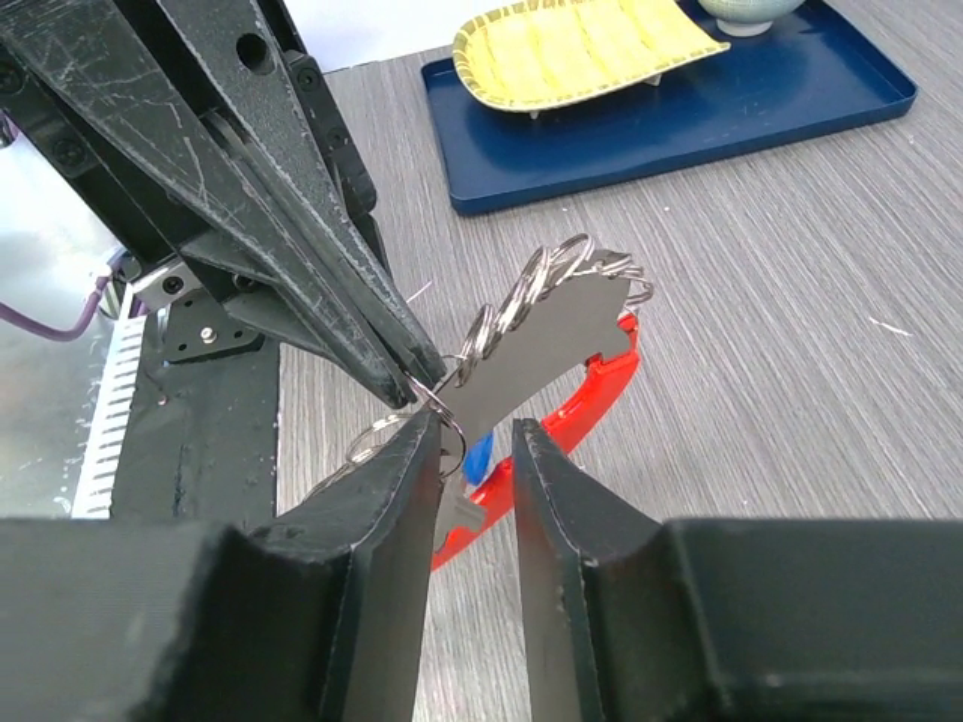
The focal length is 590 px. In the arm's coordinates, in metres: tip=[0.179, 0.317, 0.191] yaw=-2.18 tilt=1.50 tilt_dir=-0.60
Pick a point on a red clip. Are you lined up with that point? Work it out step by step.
Red clip: at (577, 417)
Where the gripper would land if it went straight down: (472, 431)
Gap right in the picture ≈ 0.028 m
Gap up in the picture ≈ 0.022 m
Picture right, in the arm's axes = (cos(yaw), sin(yaw)) = (cos(-2.18), sin(-2.18)) = (-0.572, -0.820)
Picture up, in the arm's axes = (-sin(yaw), cos(yaw)) = (0.820, -0.572)
Move = gap right × picture right + gap up × picture up = 0.028 × (-0.572, -0.820) + 0.022 × (0.820, -0.572) = (0.002, -0.036) m
New position = tip + move = (0.179, 0.317) + (0.002, -0.036) = (0.181, 0.281) m
Distance to move = √(0.002² + (-0.036)²) = 0.036 m
Lined up (within 0.02 m)? 0.036 ≥ 0.02, so no
